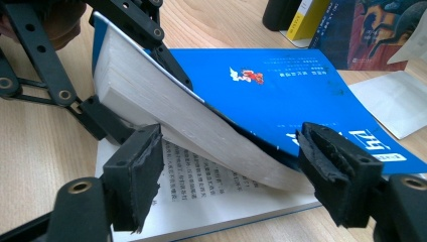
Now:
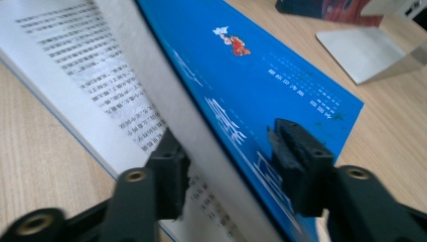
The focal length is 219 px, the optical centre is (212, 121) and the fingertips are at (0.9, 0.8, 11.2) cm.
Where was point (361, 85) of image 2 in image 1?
[402, 139]
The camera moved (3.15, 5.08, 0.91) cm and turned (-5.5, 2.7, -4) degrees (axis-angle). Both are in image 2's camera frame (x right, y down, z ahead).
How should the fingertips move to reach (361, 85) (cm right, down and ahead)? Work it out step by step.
Match in image 1: (402, 139)
Lens distortion: small
Corrected for the turn = (402, 139) rotated by (5.5, -2.7, 4) degrees = (383, 130)
Disparity in y = 130 - 85 = 45 px
Pixels from centre = 130 - 121 = 9 px
Depth = (focal length × move down - pixels from centre × move ahead) / disparity = (219 × 5.08 - 9 × 0.91) / 45 = (1112.52 - 8.19) / 45 = 1104.33 / 45 = 24.5 cm
Right of the camera = (x - centre x) × depth / focal length = (361 - 212) × 24.5 / 219 = 16.7 cm
Down from the camera = (y - centre y) × depth / focal length = (85 - 121) × 24.5 / 219 = -4.0 cm
Offset = (right, down, depth) - fingertips = (16.7, -4.0, 24.5) - (0.9, 0.8, 11.2) = (15.8, -4.8, 13.3) cm
Between the fingers? no
